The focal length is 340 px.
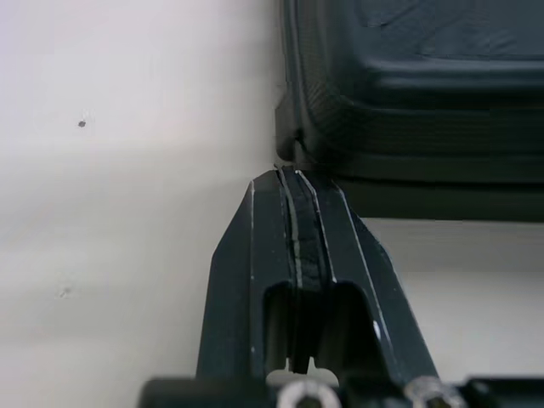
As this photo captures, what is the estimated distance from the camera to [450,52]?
65 millimetres

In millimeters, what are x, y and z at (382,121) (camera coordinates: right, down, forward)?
(22, -16, 66)

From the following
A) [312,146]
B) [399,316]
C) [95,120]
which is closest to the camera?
[399,316]

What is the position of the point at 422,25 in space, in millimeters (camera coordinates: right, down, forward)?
(32, -38, 71)

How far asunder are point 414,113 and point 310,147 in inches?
1.00

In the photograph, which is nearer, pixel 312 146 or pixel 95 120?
pixel 312 146

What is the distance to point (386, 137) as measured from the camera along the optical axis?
0.227 ft

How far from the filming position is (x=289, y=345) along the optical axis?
6.1cm

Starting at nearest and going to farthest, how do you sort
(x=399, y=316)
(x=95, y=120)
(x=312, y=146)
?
1. (x=399, y=316)
2. (x=312, y=146)
3. (x=95, y=120)

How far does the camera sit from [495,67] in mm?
63

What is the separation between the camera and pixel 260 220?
0.06m

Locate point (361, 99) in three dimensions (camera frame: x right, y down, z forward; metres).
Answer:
(0.017, -0.020, 0.064)

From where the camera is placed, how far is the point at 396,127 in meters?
0.07

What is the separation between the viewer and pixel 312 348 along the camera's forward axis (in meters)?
0.06

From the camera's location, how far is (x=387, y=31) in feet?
0.23

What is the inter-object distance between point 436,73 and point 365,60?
1.3cm

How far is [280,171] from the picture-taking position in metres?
0.08

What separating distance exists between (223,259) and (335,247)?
0.02 meters

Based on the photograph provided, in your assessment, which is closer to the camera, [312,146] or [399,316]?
[399,316]

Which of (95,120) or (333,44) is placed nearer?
(333,44)

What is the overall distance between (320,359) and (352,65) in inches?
2.23

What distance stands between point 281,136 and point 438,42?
0.153 ft

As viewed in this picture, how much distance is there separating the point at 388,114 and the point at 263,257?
0.120 ft
